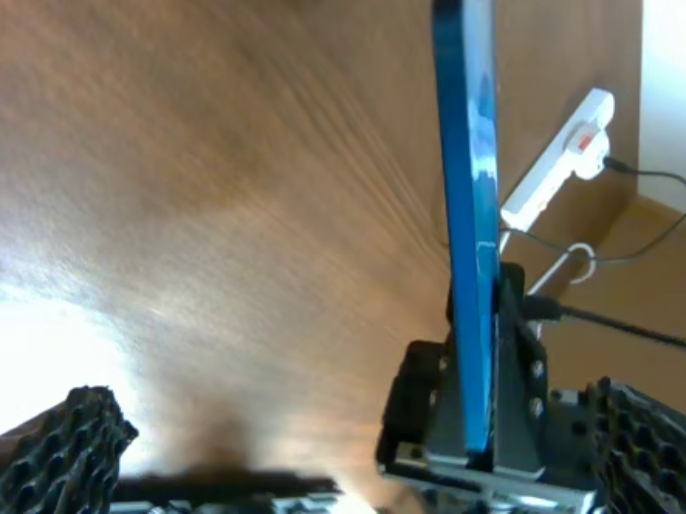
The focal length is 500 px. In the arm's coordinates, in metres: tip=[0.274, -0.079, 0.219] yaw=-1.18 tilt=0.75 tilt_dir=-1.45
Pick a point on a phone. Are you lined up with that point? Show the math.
Phone: at (463, 2)
Spot straight below the gripper: (33, 84)
Offset right in the picture ≈ 0.059 m
Offset up in the picture ≈ 0.059 m
Picture right, in the arm's axes = (cos(yaw), sin(yaw)) = (cos(-1.18), sin(-1.18)) = (0.381, -0.925)
Picture up, in the arm's axes = (-sin(yaw), cos(yaw)) = (0.925, 0.381)
Move = offset right × picture right + offset up × picture up = 0.059 × (0.381, -0.925) + 0.059 × (0.925, 0.381) = (0.077, -0.032) m
Target = tip + move = (0.274, -0.079) + (0.077, -0.032) = (0.351, -0.111) m
Length of the move = √(0.077² + (-0.032)²) = 0.083 m
Lined up (within 0.02 m)? 0.083 ≥ 0.02, so no
